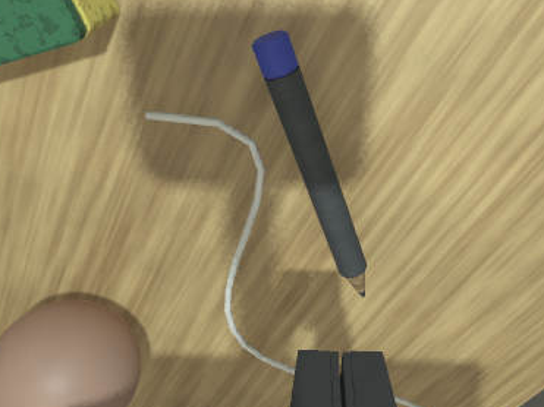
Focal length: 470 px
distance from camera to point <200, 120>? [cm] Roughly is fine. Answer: About 18 cm
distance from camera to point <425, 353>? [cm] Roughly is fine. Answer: About 26 cm
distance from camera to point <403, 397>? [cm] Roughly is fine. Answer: About 28 cm
